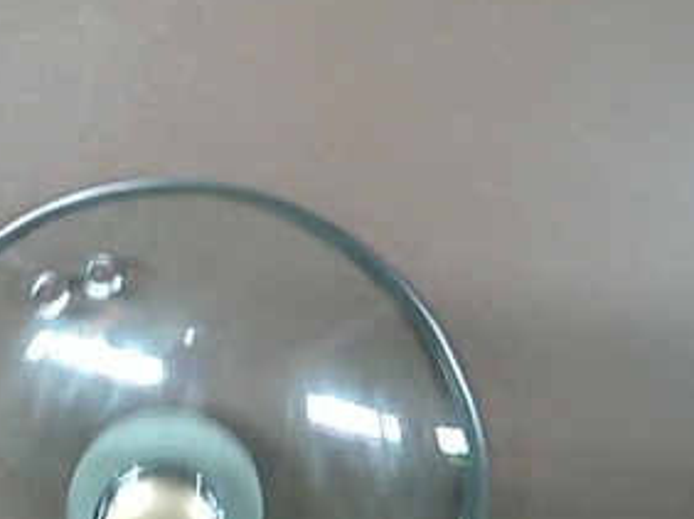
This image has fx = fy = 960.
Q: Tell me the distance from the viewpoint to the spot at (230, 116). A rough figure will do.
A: 37 centimetres.
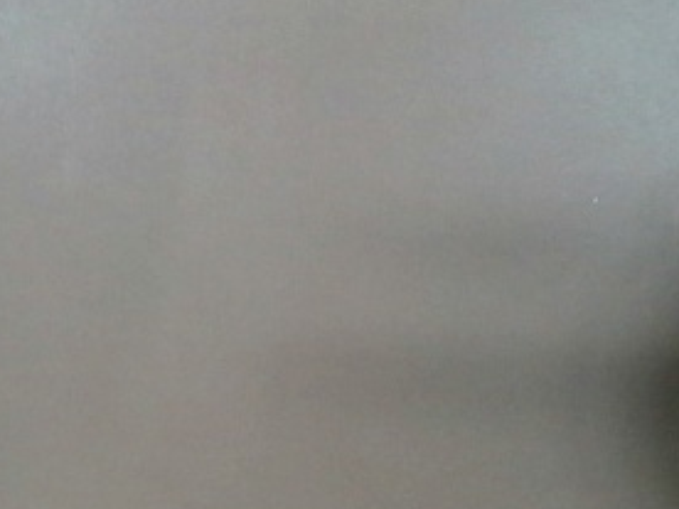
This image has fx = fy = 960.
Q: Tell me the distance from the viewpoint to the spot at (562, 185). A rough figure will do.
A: 63 centimetres.
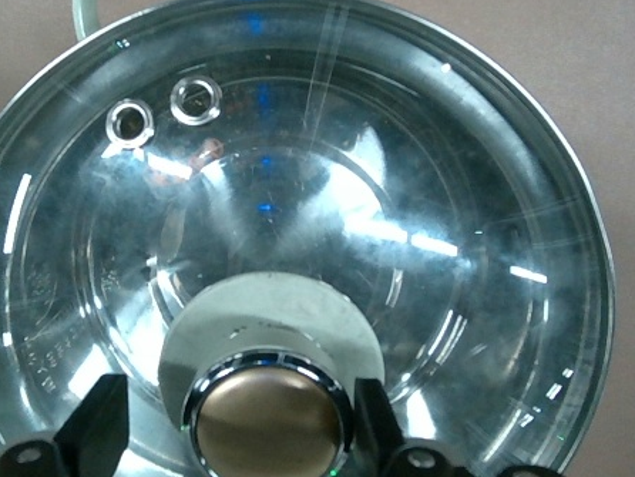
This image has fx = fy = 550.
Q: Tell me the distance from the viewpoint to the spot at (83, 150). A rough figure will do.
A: 19 centimetres.
